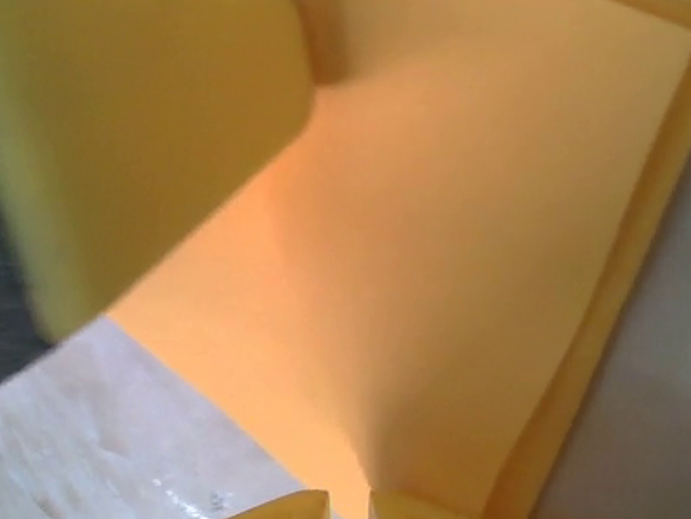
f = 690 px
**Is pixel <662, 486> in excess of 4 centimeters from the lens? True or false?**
true

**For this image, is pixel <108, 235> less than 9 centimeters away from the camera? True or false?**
true

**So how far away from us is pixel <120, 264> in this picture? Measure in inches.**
roughly 2.5 inches

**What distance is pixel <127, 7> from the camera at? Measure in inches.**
roughly 2.4 inches

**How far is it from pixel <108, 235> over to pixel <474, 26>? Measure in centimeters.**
roughly 4.2 centimeters

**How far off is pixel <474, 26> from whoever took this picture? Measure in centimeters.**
roughly 7.1 centimeters

